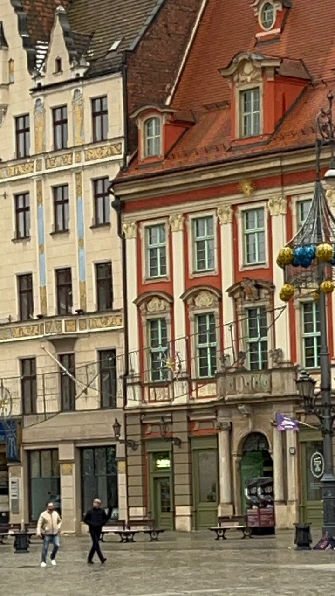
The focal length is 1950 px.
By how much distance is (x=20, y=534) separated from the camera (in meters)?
53.5

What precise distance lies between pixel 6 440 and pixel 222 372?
1184 centimetres

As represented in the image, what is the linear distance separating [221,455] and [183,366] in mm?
3474

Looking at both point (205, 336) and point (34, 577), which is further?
point (205, 336)

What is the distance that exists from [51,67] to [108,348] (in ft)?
35.8

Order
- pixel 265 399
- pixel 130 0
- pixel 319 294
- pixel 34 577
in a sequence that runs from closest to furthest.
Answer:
1. pixel 34 577
2. pixel 319 294
3. pixel 265 399
4. pixel 130 0

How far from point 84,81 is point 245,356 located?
42.4 feet

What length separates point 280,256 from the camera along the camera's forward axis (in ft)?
149

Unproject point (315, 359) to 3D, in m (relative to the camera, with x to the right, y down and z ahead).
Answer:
(4.62, 1.92, 60.89)

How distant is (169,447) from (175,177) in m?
9.05

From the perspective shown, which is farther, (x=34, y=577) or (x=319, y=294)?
(x=319, y=294)

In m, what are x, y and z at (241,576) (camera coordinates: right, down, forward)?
(1.32, 4.96, 34.85)

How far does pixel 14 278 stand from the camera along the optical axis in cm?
7232

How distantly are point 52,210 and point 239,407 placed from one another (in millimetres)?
12390

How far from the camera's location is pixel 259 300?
206 ft

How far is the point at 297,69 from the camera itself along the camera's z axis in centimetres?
6448

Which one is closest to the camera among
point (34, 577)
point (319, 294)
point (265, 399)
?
point (34, 577)

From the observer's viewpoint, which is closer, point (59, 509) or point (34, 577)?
point (34, 577)

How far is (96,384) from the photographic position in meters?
68.5

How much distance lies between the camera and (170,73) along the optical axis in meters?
70.0

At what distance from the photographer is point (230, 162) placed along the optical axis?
6363 cm

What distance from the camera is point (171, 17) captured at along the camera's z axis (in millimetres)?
70762

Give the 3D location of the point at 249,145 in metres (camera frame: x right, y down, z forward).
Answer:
(2.66, -4.94, 63.57)
